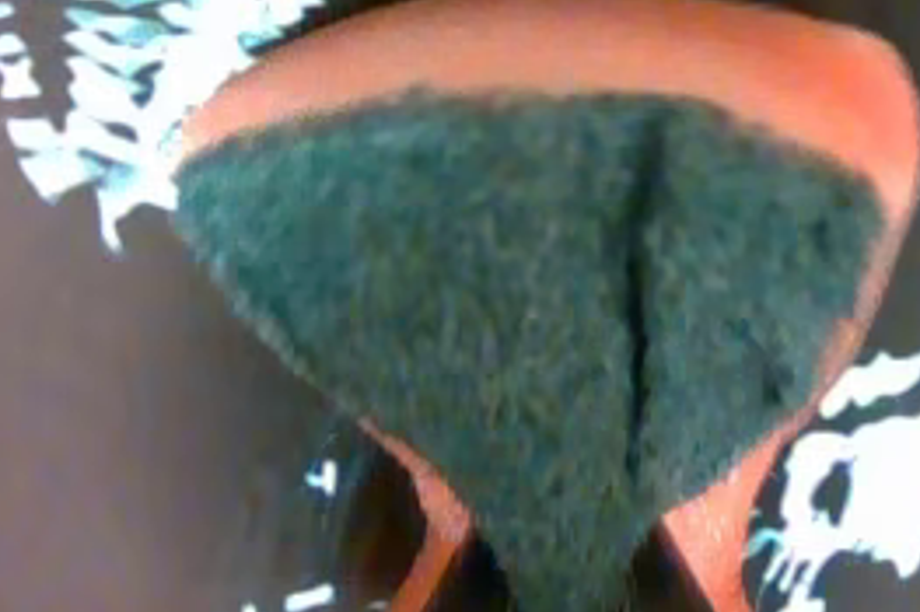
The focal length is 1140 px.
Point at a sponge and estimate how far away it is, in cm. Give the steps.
Pixel: (547, 271)
Endpoints: (372, 423), (730, 115)
Apparent size = √((730 - 372)² + (423 - 115)²) = 472 px
True size ≈ 3.3 cm
Distance from the camera = focal length × true size / apparent size = 1140 × 3.3 / 472 = 8.0 cm
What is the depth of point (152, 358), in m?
0.11
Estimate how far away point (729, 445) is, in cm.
7.9
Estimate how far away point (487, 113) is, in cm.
7.9
